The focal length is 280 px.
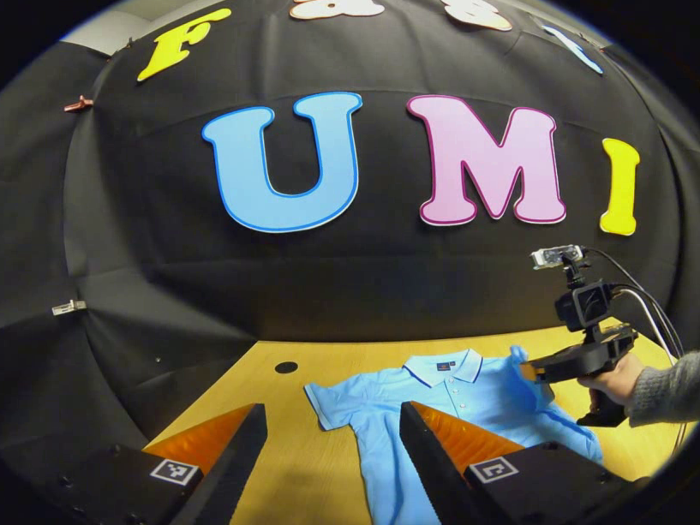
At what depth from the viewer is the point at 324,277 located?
23.39 inches

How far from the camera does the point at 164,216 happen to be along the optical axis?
550 mm

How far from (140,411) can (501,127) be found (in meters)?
1.191

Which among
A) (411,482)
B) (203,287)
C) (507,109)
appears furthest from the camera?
(203,287)

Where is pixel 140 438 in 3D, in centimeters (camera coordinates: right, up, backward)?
(-57.6, -54.4, -42.9)

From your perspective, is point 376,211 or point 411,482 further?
point 376,211

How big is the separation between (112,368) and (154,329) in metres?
0.183

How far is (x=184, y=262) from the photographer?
0.591 m

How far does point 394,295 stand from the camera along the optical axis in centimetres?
60.0

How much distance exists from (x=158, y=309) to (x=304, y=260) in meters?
0.433

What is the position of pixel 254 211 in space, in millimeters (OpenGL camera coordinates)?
(-193, 121, -532)

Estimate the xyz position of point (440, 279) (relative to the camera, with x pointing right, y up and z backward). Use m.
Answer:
(0.198, -0.040, -0.571)

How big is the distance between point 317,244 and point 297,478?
1.573 ft

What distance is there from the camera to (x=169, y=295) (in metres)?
0.613

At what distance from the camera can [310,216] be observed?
52.9 centimetres

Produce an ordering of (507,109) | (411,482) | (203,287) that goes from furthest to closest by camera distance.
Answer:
(203,287) → (507,109) → (411,482)

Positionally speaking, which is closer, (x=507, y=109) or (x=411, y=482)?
(x=411, y=482)

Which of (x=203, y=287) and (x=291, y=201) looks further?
(x=203, y=287)

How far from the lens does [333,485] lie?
0.235 m

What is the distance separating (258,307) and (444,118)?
0.650m

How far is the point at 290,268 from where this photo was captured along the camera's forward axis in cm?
58.9

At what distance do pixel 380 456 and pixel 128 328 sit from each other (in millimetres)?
674

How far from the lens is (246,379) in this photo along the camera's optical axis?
520 millimetres
